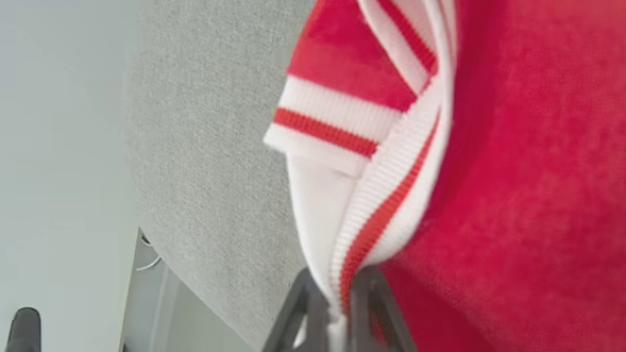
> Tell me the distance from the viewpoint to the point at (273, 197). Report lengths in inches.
10.8 inches, roughly.
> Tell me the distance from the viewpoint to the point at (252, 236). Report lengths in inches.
11.7 inches, roughly.
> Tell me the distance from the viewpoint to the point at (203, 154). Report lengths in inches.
13.6 inches, roughly.
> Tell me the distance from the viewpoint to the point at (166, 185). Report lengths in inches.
16.1 inches, roughly.
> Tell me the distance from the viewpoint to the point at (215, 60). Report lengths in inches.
12.7 inches, roughly.
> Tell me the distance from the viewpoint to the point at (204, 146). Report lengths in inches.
13.5 inches, roughly.
